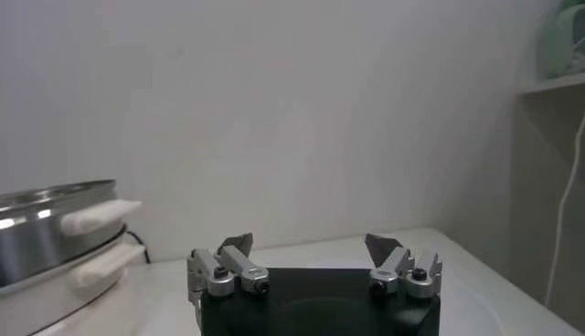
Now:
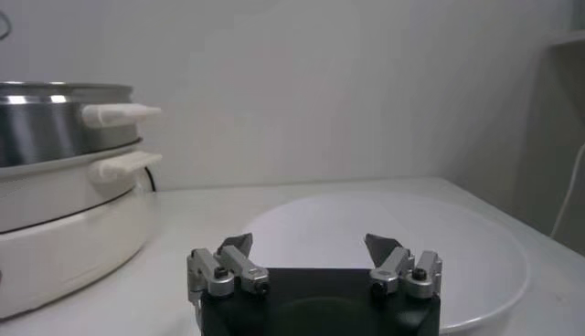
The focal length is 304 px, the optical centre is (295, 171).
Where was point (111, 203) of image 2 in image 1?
[92, 304]
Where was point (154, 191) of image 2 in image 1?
[149, 263]
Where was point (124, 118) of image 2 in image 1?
[102, 223]
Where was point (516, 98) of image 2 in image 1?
[497, 143]
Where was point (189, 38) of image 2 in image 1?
[176, 116]
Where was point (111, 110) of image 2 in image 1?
[89, 217]
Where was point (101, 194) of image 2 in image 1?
[80, 298]
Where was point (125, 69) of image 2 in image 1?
[118, 148]
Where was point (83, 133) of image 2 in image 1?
[64, 242]
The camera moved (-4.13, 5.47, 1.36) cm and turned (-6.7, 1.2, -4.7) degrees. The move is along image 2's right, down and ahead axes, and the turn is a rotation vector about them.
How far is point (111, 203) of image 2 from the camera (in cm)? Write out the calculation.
Same point in image 1: (92, 304)
Lens distortion: small
Without the rotation = (92, 304) rotated by (6.7, -1.2, 4.7) degrees = (82, 249)
Disparity in y = 249 - 203 = 46 px
Pixels from centre = 249 - 171 = 78 px
Depth = (focal length * move down - pixels from centre * move ahead) / disparity = (304 * 5.47 - 78 * 1.36) / 46 = (1662.88 - 106.08) / 46 = 1556.8 / 46 = 33.8 cm
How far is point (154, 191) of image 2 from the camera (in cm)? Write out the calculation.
Same point in image 1: (149, 263)
Lens distortion: small
Without the rotation = (149, 263) rotated by (6.7, -1.2, 4.7) degrees = (139, 214)
Disparity in y = 214 - 191 = 23 px
Pixels from centre = 214 - 171 = 43 px
Depth = (focal length * move down - pixels from centre * move ahead) / disparity = (304 * 5.47 - 43 * 1.36) / 23 = (1662.88 - 58.48) / 23 = 1604.4 / 23 = 69.8 cm
